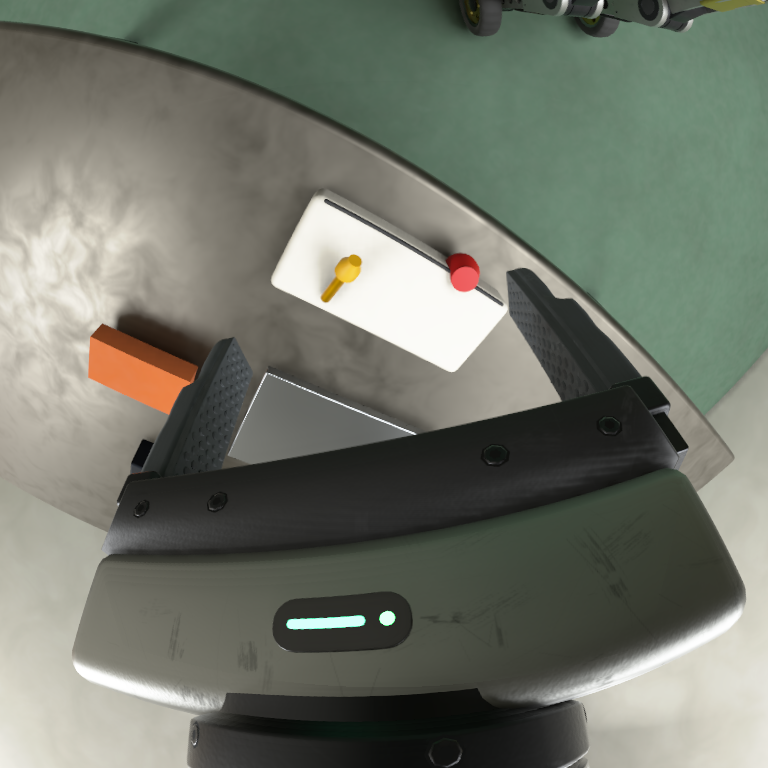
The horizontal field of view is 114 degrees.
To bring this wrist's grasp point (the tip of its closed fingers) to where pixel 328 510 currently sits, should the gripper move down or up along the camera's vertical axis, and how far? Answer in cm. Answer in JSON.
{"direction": "down", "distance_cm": 4.4}

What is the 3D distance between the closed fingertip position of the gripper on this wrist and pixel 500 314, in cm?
25.8

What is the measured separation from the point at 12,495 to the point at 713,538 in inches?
110.31

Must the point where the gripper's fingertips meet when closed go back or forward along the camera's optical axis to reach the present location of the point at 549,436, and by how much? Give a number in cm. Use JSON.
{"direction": "back", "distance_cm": 9.1}

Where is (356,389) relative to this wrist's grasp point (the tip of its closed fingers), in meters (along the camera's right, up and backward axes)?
(-0.029, -0.031, -0.335)

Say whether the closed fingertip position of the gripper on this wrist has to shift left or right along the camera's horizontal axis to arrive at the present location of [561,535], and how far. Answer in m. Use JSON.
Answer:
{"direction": "right", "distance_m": 0.029}

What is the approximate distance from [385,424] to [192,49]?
1.214 m

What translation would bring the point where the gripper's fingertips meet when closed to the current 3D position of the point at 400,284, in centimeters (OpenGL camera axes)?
(2.1, 6.8, -19.9)

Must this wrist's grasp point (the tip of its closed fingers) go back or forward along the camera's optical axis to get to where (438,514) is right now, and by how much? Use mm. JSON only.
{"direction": "back", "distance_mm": 97}

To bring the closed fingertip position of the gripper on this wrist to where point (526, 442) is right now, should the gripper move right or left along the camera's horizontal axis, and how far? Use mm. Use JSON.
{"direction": "right", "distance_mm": 29}

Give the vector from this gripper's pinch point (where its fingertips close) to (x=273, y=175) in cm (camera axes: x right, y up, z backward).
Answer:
(-9.8, 17.2, -16.6)

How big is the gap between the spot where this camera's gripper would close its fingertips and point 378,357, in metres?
0.305

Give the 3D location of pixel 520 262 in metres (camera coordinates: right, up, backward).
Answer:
(0.147, 0.131, -0.384)

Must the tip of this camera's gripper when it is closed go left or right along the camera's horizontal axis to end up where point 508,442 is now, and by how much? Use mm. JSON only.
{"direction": "right", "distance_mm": 26}

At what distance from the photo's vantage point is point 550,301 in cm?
11.3

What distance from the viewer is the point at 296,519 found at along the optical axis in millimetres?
59

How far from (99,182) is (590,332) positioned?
0.454m

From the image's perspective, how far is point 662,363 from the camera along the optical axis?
61.99 inches

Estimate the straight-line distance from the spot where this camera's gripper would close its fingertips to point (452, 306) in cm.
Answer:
23.3

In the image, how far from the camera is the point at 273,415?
0.488m
